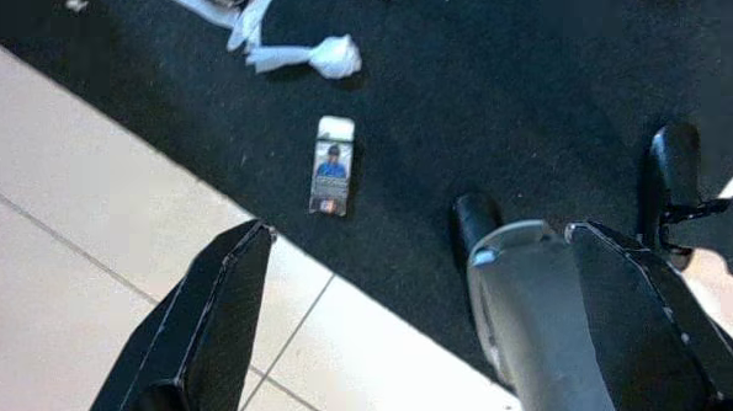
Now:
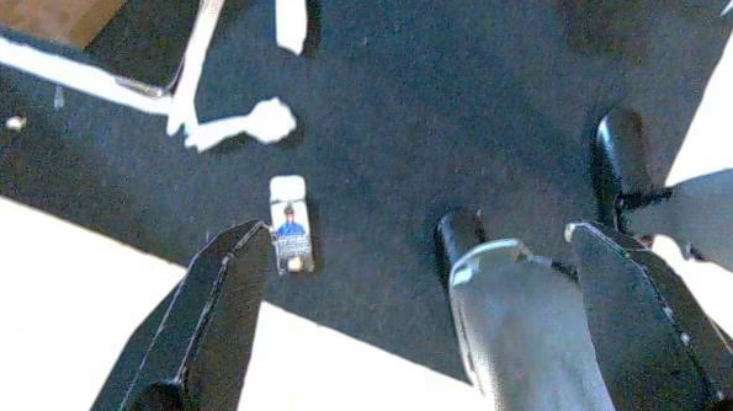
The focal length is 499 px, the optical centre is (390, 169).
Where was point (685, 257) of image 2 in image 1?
[731, 271]
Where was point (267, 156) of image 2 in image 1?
[324, 93]
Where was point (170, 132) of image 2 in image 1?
[230, 47]
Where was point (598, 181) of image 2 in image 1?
[643, 190]
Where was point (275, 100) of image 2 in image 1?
[345, 38]
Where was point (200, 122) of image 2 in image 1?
[262, 44]
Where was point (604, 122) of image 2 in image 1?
[661, 133]
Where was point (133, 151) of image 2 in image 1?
[188, 59]
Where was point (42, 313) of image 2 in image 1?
[59, 202]
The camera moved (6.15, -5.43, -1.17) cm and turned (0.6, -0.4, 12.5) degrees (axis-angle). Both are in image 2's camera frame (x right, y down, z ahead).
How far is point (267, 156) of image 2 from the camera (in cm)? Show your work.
Same point in image 1: (324, 93)
Lens distortion: small
With the camera's turn undone = (324, 93) rotated by (-0.6, 0.4, -12.5) degrees = (313, 114)
Parallax in x = 313 - 267 = 46 px
Pixels from centre = 313 - 390 = -77 px
Depth = (focal length * move right - pixels from centre * move ahead) / parallax = (499 * 6.15 - (-77) * (-1.17)) / 46 = (3068.85 - 90.09) / 46 = 2978.76 / 46 = 64.8 cm
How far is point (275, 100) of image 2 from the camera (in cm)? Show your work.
Same point in image 1: (345, 38)
Lens distortion: small
With the camera's turn undone = (345, 38) rotated by (-0.6, 0.4, -12.5) degrees = (322, 56)
Parallax in x = 322 - 275 = 47 px
Pixels from centre = 322 - 390 = -68 px
Depth = (focal length * move right - pixels from centre * move ahead) / parallax = (499 * 6.15 - (-68) * (-1.17)) / 47 = (3068.85 - 79.56) / 47 = 2989.29 / 47 = 63.6 cm
